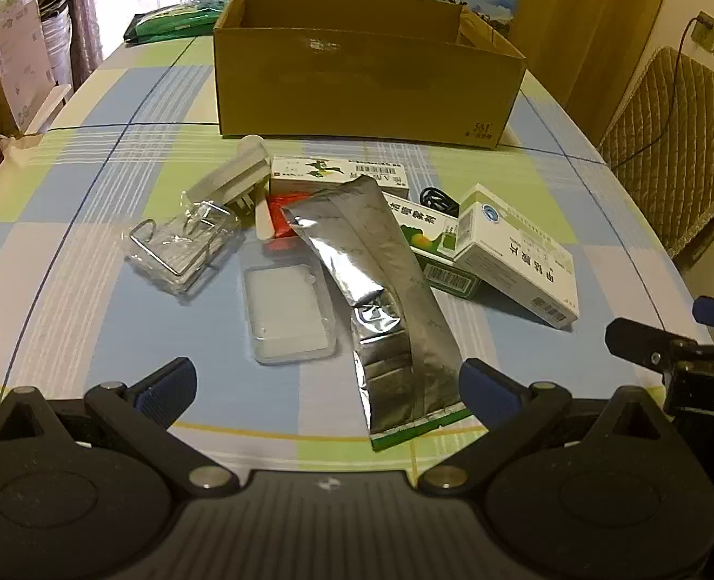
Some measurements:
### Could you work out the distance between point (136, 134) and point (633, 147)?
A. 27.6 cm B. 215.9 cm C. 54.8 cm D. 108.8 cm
D

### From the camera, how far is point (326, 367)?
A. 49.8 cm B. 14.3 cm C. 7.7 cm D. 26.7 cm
D

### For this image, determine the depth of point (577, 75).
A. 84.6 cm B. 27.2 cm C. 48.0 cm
A

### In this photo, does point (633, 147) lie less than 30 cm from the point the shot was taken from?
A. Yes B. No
B

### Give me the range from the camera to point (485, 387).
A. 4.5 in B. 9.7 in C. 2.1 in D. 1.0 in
A

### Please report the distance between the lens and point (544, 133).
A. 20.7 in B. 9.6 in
A

